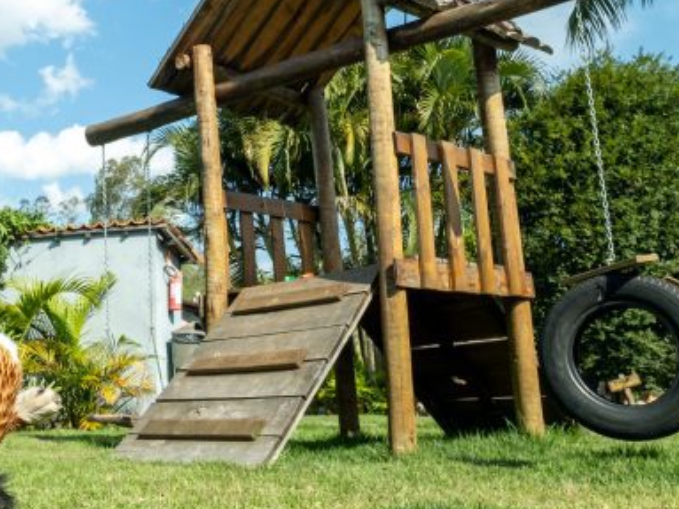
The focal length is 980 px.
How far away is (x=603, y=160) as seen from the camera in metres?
15.7

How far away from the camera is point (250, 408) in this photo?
6647mm

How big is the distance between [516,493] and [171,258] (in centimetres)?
2013

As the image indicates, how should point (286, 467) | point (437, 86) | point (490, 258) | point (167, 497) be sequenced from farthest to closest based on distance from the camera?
point (437, 86)
point (490, 258)
point (286, 467)
point (167, 497)

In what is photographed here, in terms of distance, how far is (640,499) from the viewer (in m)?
5.04

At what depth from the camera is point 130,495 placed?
470cm

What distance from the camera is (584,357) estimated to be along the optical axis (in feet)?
49.0

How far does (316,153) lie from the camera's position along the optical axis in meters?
9.57

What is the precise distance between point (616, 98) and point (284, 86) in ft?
27.0

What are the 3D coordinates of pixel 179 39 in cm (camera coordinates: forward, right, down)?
(867, -145, -194)

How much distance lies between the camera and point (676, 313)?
667 cm

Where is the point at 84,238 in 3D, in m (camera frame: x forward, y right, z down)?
(18.72, -5.00, -0.30)

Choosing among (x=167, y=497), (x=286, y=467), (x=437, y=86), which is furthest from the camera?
(x=437, y=86)

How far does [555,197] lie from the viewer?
615 inches

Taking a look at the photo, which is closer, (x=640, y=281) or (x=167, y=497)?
(x=167, y=497)

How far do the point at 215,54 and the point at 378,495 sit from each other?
5157mm

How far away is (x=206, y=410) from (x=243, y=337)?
79cm

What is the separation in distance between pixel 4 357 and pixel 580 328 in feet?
17.2

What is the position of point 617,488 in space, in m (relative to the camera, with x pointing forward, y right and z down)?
(5.44, 1.37, 1.17)

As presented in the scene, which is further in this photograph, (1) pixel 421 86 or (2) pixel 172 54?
(1) pixel 421 86

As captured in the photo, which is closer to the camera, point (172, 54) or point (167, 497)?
point (167, 497)

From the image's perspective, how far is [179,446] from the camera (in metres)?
6.73

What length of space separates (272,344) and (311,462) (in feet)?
3.36
